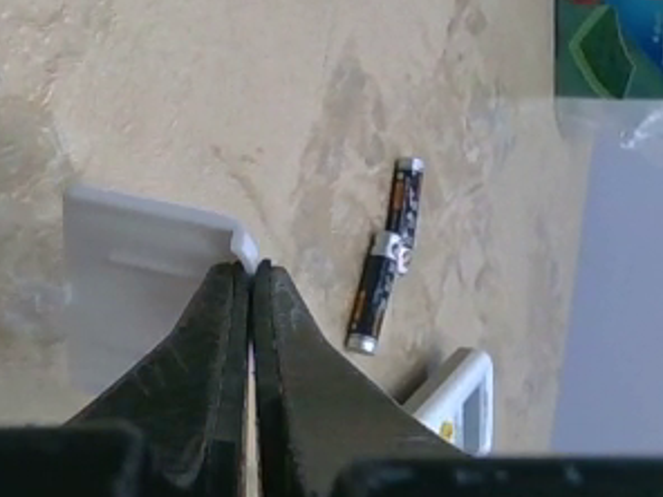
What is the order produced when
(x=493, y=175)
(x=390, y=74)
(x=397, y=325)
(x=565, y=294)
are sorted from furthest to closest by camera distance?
(x=565, y=294)
(x=493, y=175)
(x=397, y=325)
(x=390, y=74)

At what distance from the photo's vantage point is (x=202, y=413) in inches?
3.35

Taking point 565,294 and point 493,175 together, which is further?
point 565,294

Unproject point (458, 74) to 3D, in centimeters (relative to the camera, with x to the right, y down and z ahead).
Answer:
(5.3, -7.4, 37.6)

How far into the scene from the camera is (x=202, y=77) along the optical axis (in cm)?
21.2

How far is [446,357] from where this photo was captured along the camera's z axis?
396mm

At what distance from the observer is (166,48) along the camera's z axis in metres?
0.199

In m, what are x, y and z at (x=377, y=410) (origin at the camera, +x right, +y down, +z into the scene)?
(0.004, 0.016, 0.087)

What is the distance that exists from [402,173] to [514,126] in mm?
156

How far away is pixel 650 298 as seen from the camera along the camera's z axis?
25.13 inches

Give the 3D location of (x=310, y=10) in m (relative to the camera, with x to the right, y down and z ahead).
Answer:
(-0.006, -0.070, 0.256)

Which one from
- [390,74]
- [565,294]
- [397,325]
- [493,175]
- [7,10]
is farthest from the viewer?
[565,294]

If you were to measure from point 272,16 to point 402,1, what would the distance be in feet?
0.304

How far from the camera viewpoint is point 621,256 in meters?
0.655

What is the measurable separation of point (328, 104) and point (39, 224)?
12.4 centimetres

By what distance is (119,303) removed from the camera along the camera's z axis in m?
0.169

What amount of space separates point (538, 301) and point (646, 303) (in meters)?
0.140

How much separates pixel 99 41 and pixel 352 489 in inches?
6.31

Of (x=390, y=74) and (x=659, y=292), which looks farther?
(x=659, y=292)

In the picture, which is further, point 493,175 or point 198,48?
point 493,175

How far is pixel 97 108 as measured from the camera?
0.591 ft

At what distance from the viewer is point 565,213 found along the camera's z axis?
1.915 ft

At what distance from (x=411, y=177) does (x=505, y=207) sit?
0.483 ft
